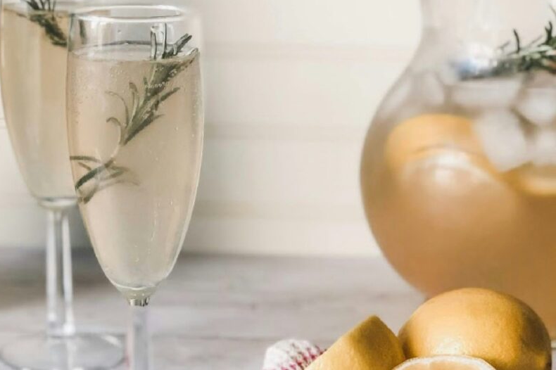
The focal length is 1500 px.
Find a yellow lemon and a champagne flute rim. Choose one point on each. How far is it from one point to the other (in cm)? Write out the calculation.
Yellow lemon: at (434, 142), depth: about 80.6 cm
Champagne flute rim: at (130, 13), depth: about 73.3 cm
Offset across the image: about 17.3 cm
Depth offset = 80.6 - 73.3 = 7.3 cm
Straight-line distance = sqrt(offset across the image^2 + depth offset^2) = sqrt(17.3^2 + 7.3^2) = 18.8 cm
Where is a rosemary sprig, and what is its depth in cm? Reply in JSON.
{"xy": [135, 115], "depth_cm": 68.8}
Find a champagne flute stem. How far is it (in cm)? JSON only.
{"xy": [58, 276], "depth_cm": 86.4}
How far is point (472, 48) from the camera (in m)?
0.826
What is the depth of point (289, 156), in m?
0.959
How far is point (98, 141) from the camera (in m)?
0.697
